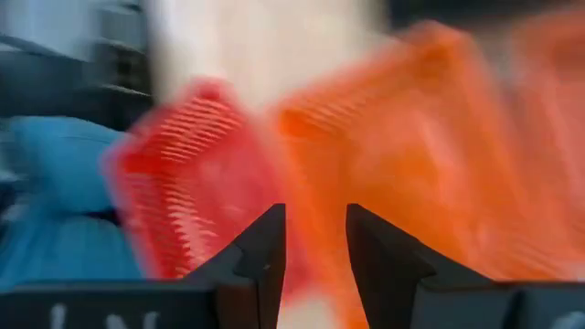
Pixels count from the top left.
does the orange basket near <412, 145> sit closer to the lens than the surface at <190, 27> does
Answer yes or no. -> Yes.
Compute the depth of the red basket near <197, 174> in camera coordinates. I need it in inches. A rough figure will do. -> 11 inches.
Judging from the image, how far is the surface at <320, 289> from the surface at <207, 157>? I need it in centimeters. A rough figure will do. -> 15 centimeters.
